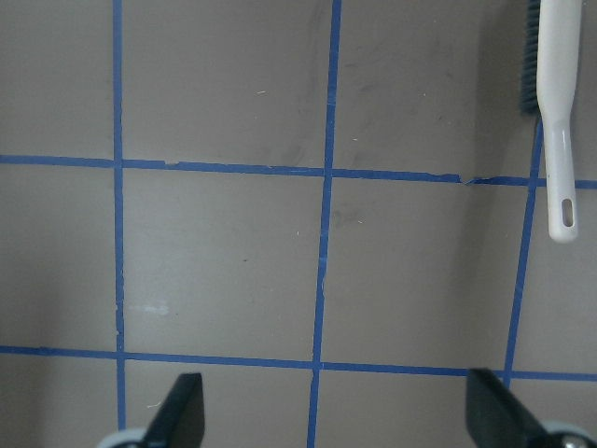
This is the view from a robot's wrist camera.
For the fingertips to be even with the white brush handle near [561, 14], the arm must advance 287 mm.
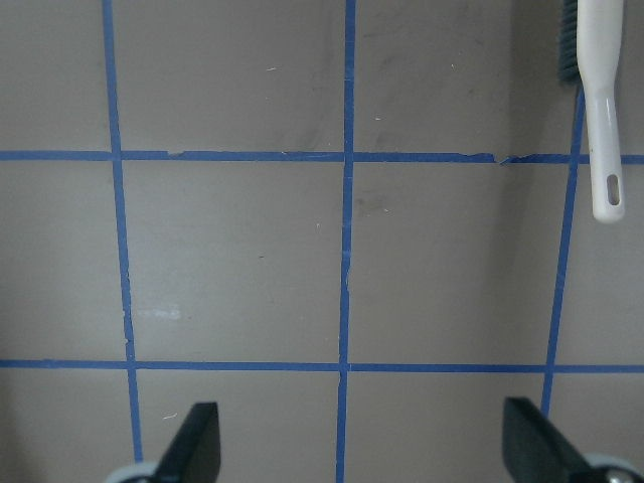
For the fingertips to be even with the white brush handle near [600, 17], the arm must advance 279 mm.
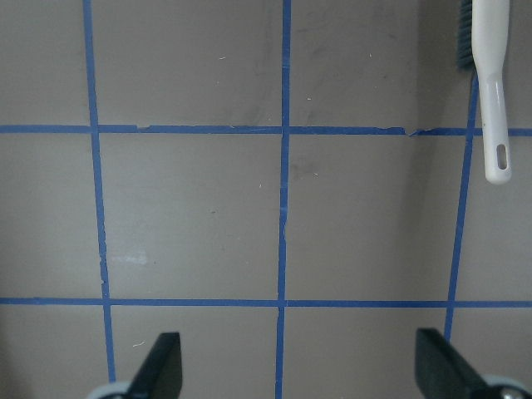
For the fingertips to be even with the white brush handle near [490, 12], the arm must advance 283 mm.
